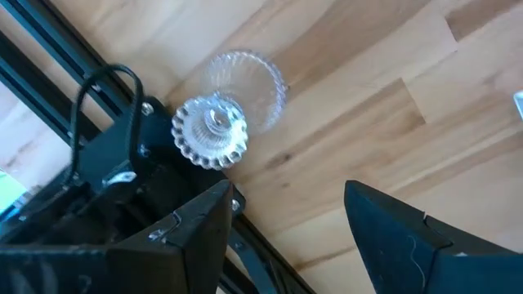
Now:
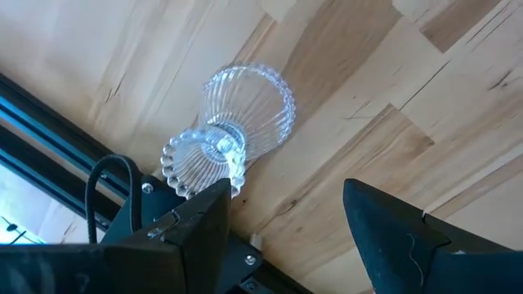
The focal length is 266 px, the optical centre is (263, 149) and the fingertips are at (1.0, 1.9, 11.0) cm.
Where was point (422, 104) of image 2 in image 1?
[425, 86]
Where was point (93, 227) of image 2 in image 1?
[76, 152]
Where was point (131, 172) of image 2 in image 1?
[137, 95]
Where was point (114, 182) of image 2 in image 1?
[107, 96]
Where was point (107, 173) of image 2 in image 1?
[101, 85]
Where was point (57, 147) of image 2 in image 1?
[51, 44]
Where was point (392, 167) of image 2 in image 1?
[384, 139]
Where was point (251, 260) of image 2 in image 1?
[235, 206]
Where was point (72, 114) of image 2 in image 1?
[72, 12]
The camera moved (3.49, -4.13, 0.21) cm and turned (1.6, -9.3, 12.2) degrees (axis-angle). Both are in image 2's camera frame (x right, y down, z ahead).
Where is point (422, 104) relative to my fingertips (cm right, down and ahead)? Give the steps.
Match in image 1: (425, 86)
Lens distortion: small
Corrected for the turn = (425, 86) rotated by (-1.6, 9.3, -12.2) degrees = (470, 46)
Disparity in y = 46 - 104 = -58 px
Pixels from centre = 46 - 149 = -103 px
Depth = (focal length * move down - pixels from centre * move ahead) / disparity = (266 * (-4.13) - (-103) * 0.21) / (-58) = (-1098.58 - (-21.63)) / (-58) = -1076.95 / (-58) = 18.6 cm
Right of the camera ≈ 11.3 cm
Down from the camera ≈ -3.1 cm
From the fingertips = (right, down, depth) - fingertips = (11.3, -3.1, 18.6) - (1.0, 1.9, 11.0) = (10.3, -5.0, 7.6) cm
If I closed now, would that point be between the fingertips? no
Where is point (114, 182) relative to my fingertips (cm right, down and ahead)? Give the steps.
Match in image 1: (107, 96)
Lens distortion: small
Corrected for the turn = (107, 96) rotated by (-1.6, 9.3, -12.2) degrees = (154, 134)
Disparity in y = 134 - 182 = -48 px
Pixels from centre = 134 - 149 = -15 px
Depth = (focal length * move down - pixels from centre * move ahead) / disparity = (266 * (-4.13) - (-15) * 0.21) / (-48) = (-1098.58 - (-3.15)) / (-48) = -1095.43 / (-48) = 22.8 cm
Right of the camera = (x - centre x) * depth / focal length = (114 - 263) * 22.8 / 266 = -12.8 cm
Down from the camera = (y - centre y) * depth / focal length = (182 - 149) * 22.8 / 266 = 2.8 cm
From the fingertips = (right, down, depth) - fingertips = (-12.8, 2.8, 22.8) - (1.0, 1.9, 11.0) = (-13.8, 0.9, 11.8) cm
If I closed now, would that point be between the fingertips? no
